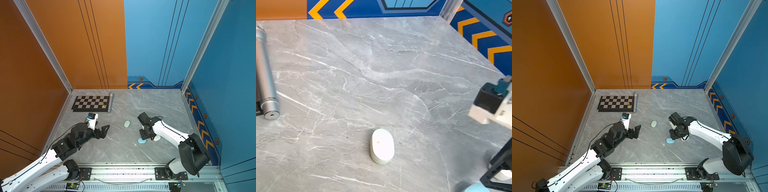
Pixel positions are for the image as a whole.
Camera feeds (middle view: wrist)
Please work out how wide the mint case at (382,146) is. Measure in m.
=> 0.045
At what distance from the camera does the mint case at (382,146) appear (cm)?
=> 33.2
